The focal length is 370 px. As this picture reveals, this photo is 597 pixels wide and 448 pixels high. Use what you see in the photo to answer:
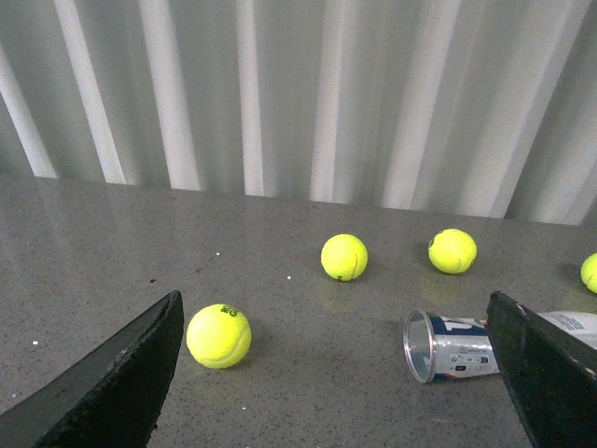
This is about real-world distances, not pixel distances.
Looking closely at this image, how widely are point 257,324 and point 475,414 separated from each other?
256 millimetres

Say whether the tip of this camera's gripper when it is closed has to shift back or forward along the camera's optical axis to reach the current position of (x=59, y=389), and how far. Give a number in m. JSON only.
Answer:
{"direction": "back", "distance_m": 0.037}

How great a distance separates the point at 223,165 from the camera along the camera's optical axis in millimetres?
764

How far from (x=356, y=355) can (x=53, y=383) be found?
15.77 inches

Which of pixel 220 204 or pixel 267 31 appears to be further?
pixel 220 204

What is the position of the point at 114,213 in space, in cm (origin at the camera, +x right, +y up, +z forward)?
(-33.7, 3.0, 67.9)

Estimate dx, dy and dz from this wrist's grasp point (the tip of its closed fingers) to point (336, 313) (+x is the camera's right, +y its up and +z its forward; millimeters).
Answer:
(41, -88, 387)

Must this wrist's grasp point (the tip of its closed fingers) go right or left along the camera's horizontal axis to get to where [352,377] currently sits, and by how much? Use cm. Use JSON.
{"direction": "right", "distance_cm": 5.0}

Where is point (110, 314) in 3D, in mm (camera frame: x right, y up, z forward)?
(-235, -106, 464)

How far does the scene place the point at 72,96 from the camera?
2.329 ft

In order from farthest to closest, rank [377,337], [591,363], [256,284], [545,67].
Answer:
[545,67] → [256,284] → [377,337] → [591,363]

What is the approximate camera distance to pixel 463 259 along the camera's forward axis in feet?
1.78

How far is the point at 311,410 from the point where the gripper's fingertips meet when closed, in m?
0.31

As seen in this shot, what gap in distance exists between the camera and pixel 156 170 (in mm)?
795

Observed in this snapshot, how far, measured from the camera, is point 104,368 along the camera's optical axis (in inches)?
2.74

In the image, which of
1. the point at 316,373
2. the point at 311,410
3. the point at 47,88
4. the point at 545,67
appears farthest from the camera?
the point at 47,88

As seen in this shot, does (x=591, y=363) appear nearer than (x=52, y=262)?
Yes

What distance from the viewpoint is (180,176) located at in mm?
772

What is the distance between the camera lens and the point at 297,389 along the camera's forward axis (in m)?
0.39

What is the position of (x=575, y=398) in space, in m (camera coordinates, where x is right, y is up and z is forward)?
(0.054, -0.033, 0.072)

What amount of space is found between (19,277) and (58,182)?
0.33m

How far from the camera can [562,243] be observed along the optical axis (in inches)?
26.72

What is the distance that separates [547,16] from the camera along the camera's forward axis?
21.82 inches

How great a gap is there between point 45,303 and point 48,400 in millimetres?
505

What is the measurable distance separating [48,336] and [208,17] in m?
0.53

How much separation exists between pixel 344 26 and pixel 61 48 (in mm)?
500

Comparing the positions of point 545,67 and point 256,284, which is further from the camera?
point 545,67
